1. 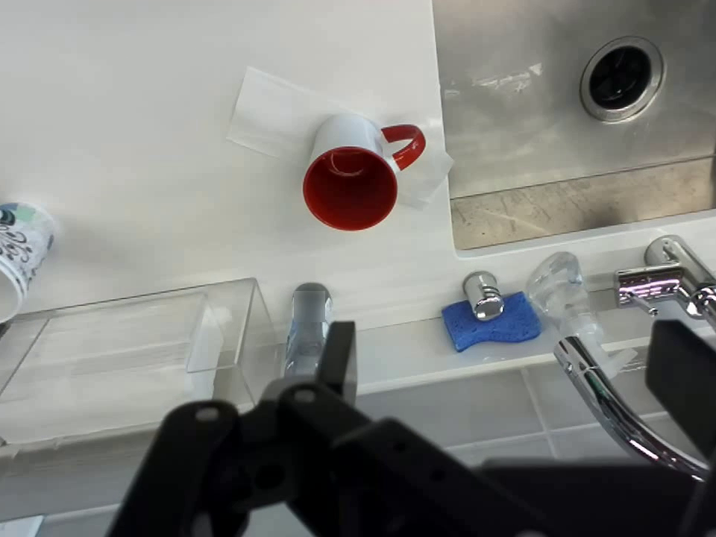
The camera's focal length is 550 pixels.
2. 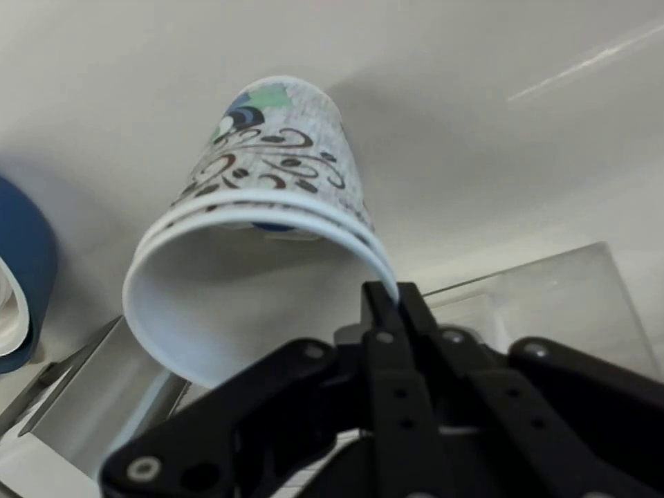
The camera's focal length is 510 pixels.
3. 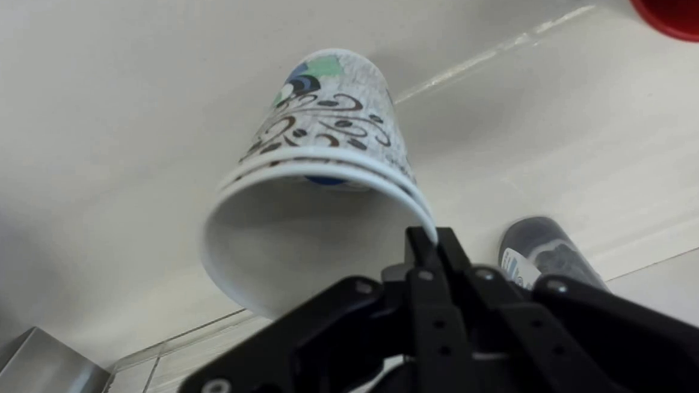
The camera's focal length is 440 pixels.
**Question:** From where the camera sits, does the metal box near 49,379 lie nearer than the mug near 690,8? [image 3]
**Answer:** nope

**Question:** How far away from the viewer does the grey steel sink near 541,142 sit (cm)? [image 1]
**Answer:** 80.9

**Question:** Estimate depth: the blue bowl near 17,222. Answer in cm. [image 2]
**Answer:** 31.9

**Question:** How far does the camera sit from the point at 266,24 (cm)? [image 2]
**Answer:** 25.2

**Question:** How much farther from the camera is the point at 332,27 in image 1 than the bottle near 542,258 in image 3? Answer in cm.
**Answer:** 23.8

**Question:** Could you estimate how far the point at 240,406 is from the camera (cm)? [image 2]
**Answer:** 9.9

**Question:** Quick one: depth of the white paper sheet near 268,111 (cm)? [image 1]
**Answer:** 57.7

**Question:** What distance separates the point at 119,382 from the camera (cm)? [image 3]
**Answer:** 37.0

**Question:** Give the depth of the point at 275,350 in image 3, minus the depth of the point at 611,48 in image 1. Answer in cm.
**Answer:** -64.3

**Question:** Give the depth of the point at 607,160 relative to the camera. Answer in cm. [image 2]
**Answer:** 26.1

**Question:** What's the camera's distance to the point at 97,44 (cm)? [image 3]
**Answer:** 26.0

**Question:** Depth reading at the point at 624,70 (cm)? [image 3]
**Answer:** 27.5

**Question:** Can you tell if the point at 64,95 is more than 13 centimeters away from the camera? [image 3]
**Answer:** yep

